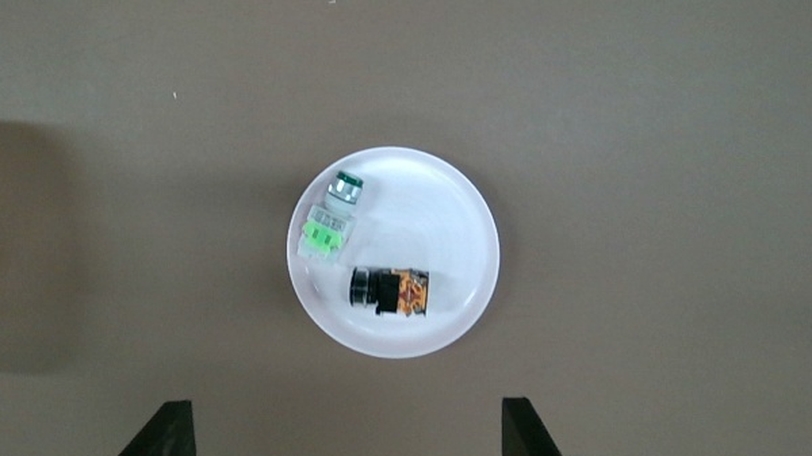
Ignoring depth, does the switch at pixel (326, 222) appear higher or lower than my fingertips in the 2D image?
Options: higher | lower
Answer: higher
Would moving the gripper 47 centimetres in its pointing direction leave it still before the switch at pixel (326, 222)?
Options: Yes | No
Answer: No
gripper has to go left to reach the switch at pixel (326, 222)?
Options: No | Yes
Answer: Yes
